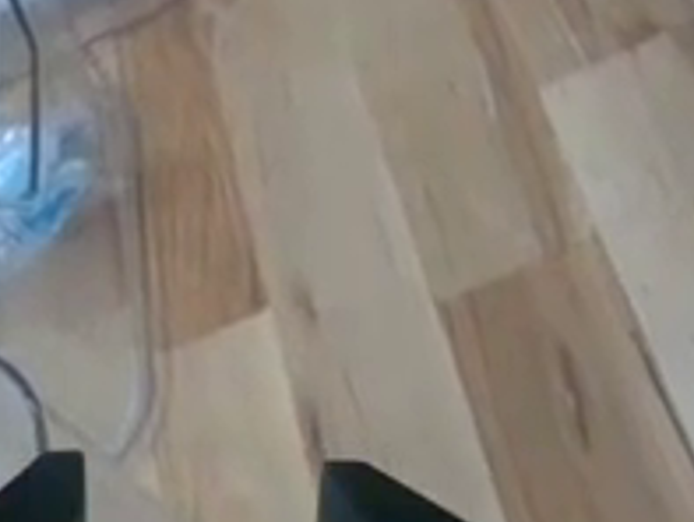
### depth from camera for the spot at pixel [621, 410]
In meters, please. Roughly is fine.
Its depth is about 0.28 m.

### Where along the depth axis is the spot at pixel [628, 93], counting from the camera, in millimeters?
Roughly 322 mm from the viewpoint.

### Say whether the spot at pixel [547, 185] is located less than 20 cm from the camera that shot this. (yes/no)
no

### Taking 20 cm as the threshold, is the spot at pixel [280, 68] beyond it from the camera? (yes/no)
yes

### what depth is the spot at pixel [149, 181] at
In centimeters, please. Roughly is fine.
I'd say 37 cm.

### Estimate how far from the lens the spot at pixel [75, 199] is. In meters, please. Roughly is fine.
Around 0.37 m.

